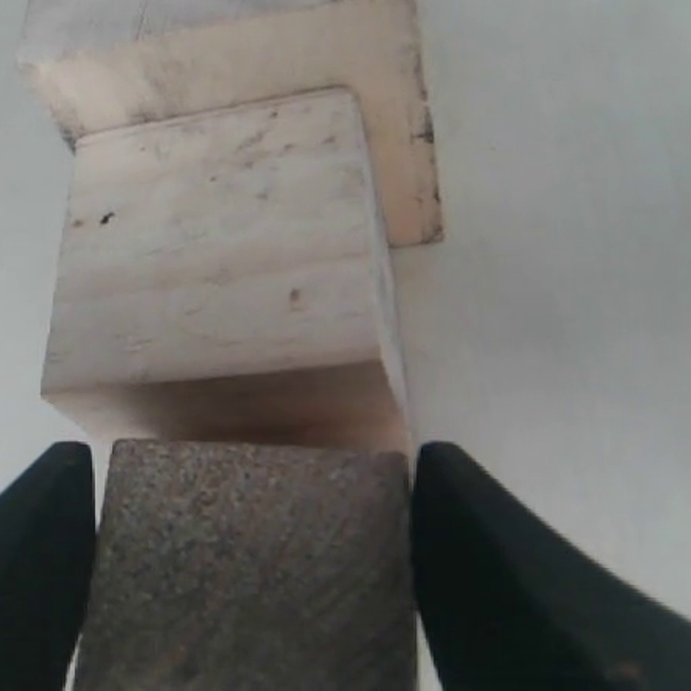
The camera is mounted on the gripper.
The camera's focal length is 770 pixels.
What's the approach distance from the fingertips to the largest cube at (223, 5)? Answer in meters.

The along-axis distance from the fingertips to the largest cube at (223, 5) works out to 0.043 m.

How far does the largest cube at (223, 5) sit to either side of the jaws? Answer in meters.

The TCP must translate sideways to align with the largest cube at (223, 5), by 0.006 m to the left.

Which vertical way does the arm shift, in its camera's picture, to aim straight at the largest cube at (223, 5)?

To line up on the largest cube at (223, 5), the camera view shows the gripper should go up.

